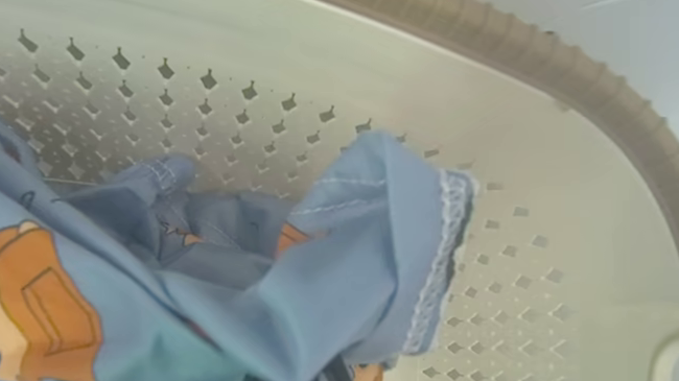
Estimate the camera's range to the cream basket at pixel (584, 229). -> About 16.1 cm.
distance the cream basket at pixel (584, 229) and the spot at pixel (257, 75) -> It comes to 11.4 cm.
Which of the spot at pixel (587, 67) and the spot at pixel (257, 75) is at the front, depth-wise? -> Closer: the spot at pixel (587, 67)
